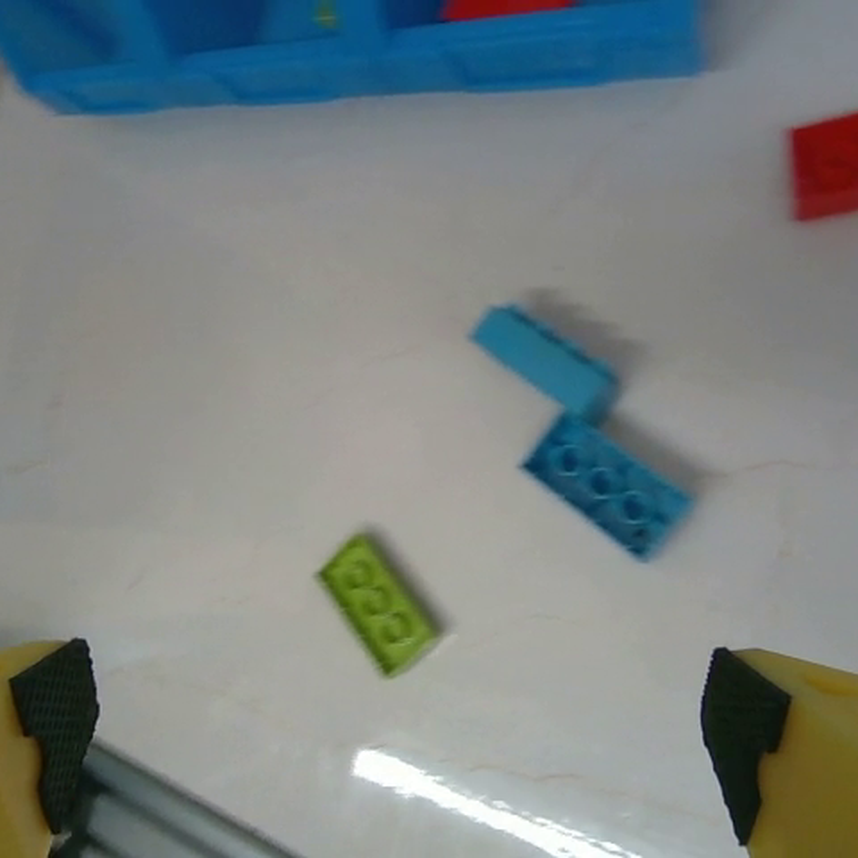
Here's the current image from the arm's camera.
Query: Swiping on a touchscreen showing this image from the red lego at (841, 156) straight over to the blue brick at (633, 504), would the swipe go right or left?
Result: Left
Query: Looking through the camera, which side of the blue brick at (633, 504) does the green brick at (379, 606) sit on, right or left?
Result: Left
